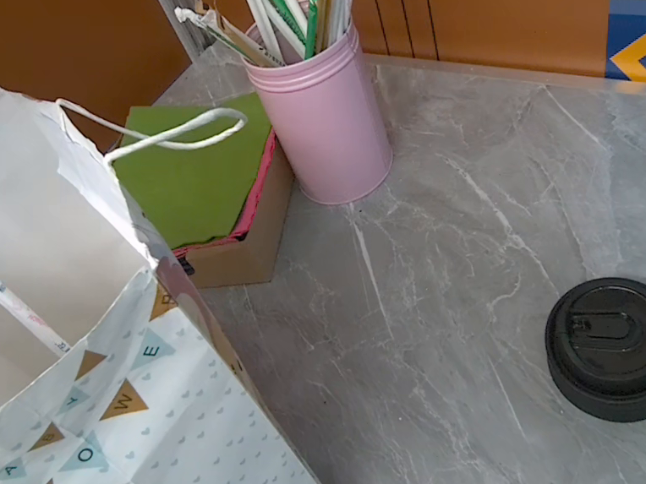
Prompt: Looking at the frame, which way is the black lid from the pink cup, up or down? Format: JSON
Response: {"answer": "down"}

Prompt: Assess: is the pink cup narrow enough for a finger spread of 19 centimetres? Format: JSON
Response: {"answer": true}

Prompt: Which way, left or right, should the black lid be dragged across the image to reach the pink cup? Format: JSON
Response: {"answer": "left"}

